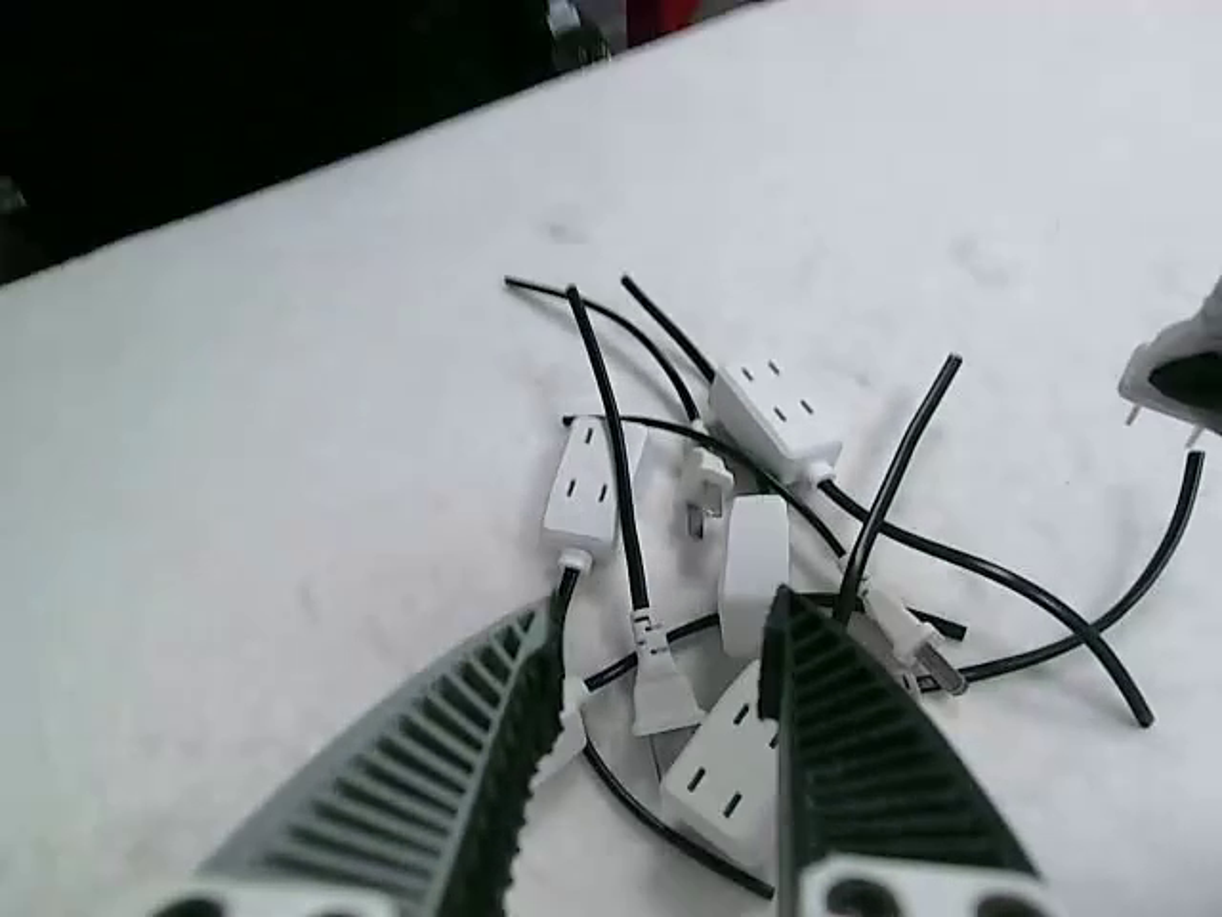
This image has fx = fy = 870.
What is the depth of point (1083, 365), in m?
0.301
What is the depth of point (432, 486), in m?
0.305
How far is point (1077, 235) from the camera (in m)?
0.329
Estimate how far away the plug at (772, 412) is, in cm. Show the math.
Actual span ≈ 4.8 cm
Endpoints: (722, 369), (834, 465)
Apparent span = √((834 - 722)² + (465 - 369)²) = 148 px
Depth = focal length × actual span / apparent span = 870 × 4.8 / 148 = 28.2 cm
